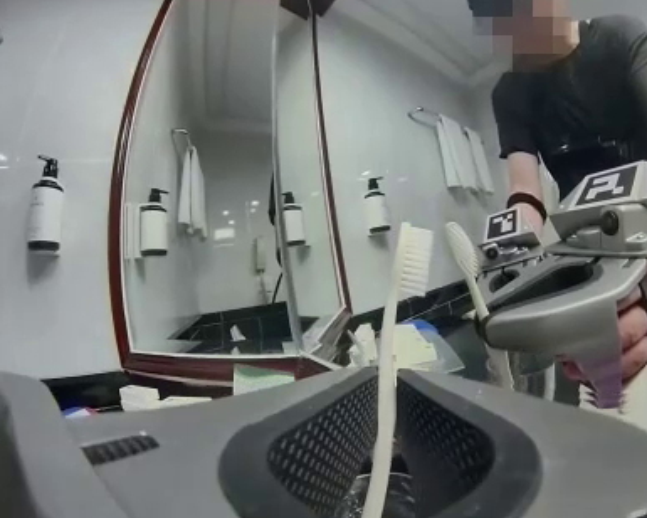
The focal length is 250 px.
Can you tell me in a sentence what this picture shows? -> A close-up view from a gripper holding a white toothbrush in a bathroom, with a person in dark clothing holding another gripper on the right.
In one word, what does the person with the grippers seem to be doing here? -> Tidying
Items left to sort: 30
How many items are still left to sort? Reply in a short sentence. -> There are 30 items left to sort.
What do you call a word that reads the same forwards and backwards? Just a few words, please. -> It's a palindrome
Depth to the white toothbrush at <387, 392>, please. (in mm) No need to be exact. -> 106
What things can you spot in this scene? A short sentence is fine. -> I can see toothbrushes, grippers, a mirror, pump bottles, white towels and a person in a dark shirt.
